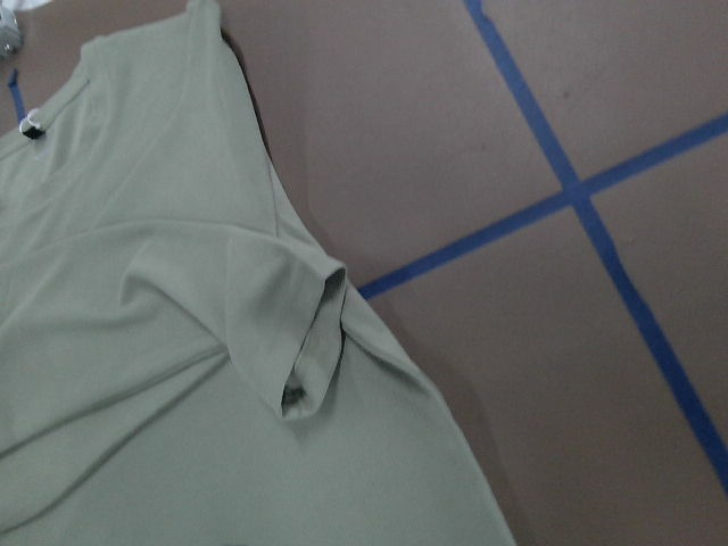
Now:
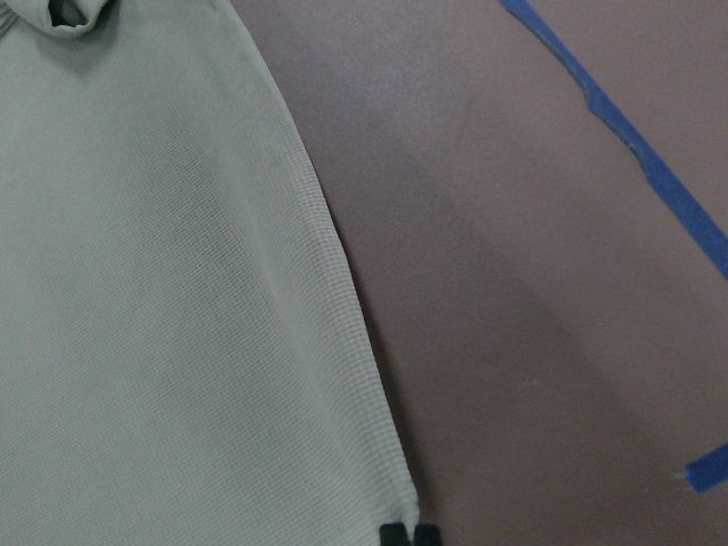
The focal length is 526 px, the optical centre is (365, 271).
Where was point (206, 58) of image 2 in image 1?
[424, 474]
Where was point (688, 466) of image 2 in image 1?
out of view
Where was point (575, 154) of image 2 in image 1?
out of view
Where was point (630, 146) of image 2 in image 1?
out of view
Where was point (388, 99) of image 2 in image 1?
out of view
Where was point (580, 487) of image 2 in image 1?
out of view
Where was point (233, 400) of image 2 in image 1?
out of view
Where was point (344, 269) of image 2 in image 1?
out of view
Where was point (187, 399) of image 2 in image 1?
out of view
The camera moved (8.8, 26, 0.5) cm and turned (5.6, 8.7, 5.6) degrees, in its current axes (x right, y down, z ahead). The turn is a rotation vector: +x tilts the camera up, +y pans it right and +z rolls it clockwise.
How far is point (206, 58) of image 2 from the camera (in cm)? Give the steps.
In image 1: (424, 474)
Lens distortion: small
Without the rotation = (424, 474) rotated by (-5.6, -8.7, -5.6) degrees = (368, 530)
Parallax in y = 530 - 58 = 472 px
Pixels from centre = 530 - 271 = 259 px
Depth = (focal length * move down - pixels from centre * move ahead) / parallax = (526 * 26 - 259 * 0.5) / 472 = (13676 - 129.5) / 472 = 13546.5 / 472 = 28.7 cm
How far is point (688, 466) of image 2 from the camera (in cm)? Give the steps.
In image 1: out of view, so can't triangulate
Depth: about 19.1 cm
